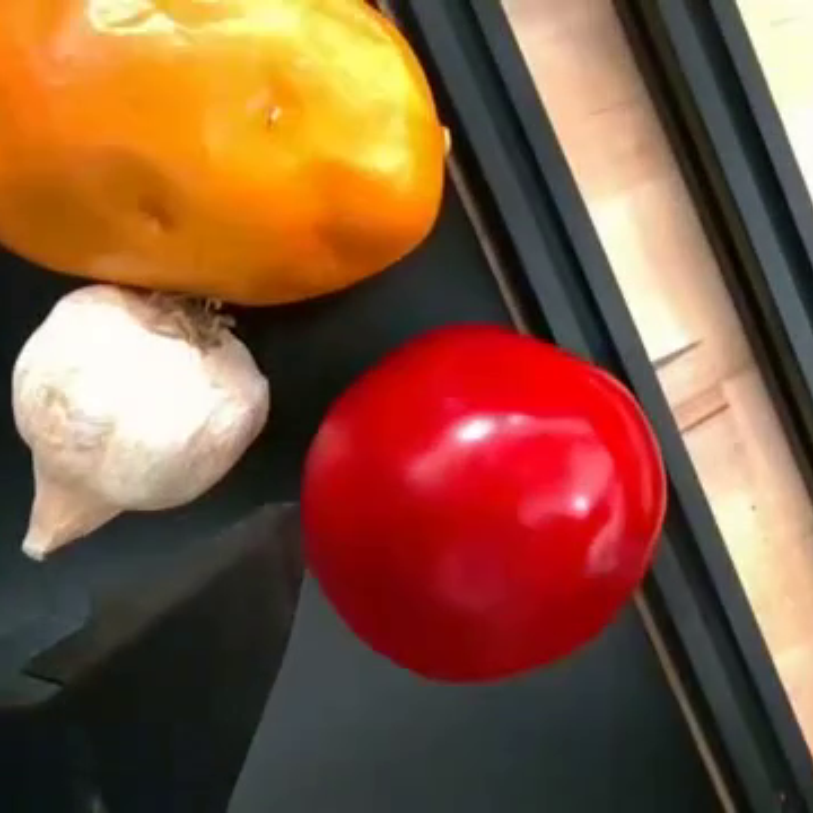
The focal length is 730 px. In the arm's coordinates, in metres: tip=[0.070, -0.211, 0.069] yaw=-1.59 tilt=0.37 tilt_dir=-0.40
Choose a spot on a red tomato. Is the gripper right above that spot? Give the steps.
Red tomato: at (482, 502)
Where the gripper would land: (559, 512)
Gap right in the image: about -0.013 m
Gap up in the image: about 0.002 m
Image right, in the arm's axes = (cos(yaw), sin(yaw)) = (cos(-1.59), sin(-1.59)) = (-0.019, -1.000)
Image up, in the arm's axes = (-sin(yaw), cos(yaw)) = (1.000, -0.019)
Move = gap right * image right + gap up * image up = -0.013 * (-0.019, -1.000) + 0.002 * (1.000, -0.019) = (0.002, 0.013) m
Target = tip + move = (0.070, -0.211) + (0.002, 0.013) = (0.072, -0.198) m
Distance to move = sqrt(0.002^2 + 0.013^2) = 0.013 m
Lined up (within 0.02 m)? 0.013 < 0.02, so yes
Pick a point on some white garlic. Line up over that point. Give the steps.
White garlic: at (134, 405)
Where the gripper would land: (559, 512)
Gap right in the image: about -0.077 m
Gap up in the image: about 0.018 m
Image right, in the arm's axes = (cos(yaw), sin(yaw)) = (cos(-1.59), sin(-1.59)) = (-0.019, -1.000)
Image up, in the arm's axes = (-sin(yaw), cos(yaw)) = (1.000, -0.019)
Move = gap right * image right + gap up * image up = -0.077 * (-0.019, -1.000) + 0.018 * (1.000, -0.019) = (0.019, 0.077) m
Target = tip + move = (0.070, -0.211) + (0.019, 0.077) = (0.089, -0.134) m
Distance to move = sqrt(0.019^2 + 0.077^2) = 0.079 m
Lined up before moving (within 0.02 m)? 0.079 >= 0.02, so no
